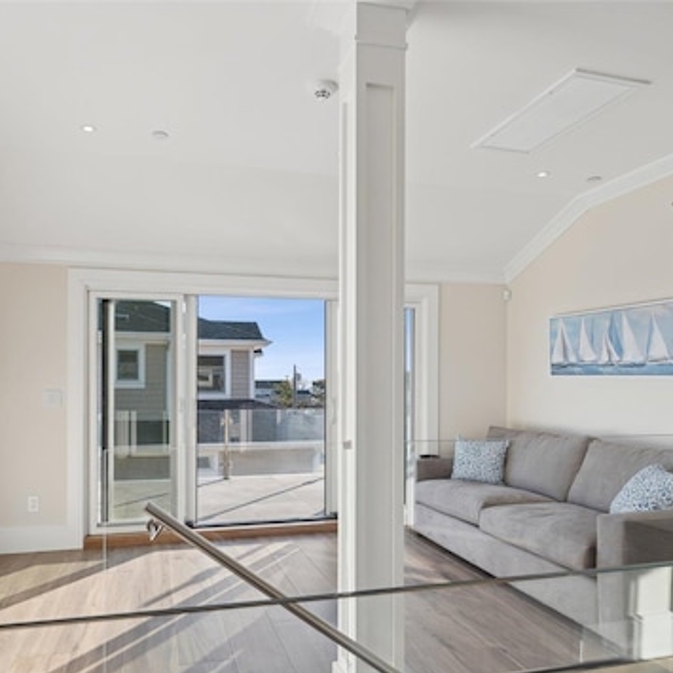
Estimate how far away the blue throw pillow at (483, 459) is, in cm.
398.4
